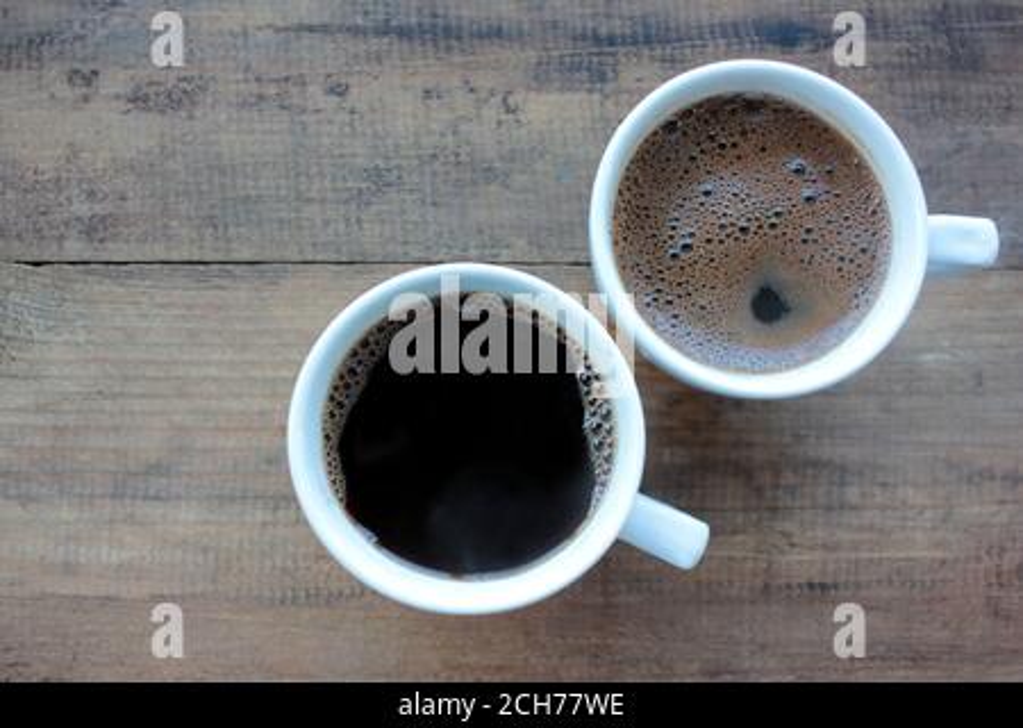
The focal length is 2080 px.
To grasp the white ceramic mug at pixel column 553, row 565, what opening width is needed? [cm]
8.6 centimetres

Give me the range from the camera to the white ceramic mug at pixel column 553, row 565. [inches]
20.6 inches

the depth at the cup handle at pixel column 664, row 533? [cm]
52.7 centimetres

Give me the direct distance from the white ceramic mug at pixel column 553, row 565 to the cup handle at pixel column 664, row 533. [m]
0.030 metres

